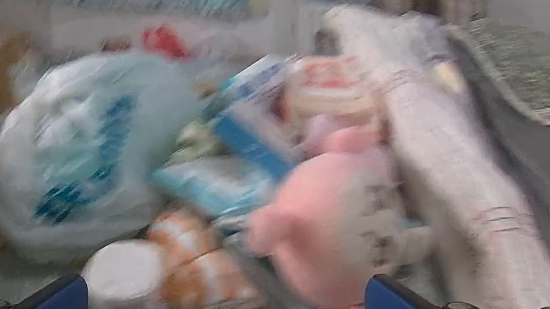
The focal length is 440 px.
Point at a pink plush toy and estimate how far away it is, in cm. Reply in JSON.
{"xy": [333, 227], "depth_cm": 23.4}
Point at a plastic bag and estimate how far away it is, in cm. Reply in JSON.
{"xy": [61, 171], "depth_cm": 31.2}
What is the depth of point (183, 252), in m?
0.285
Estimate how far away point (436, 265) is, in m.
0.317
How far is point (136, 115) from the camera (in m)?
0.354
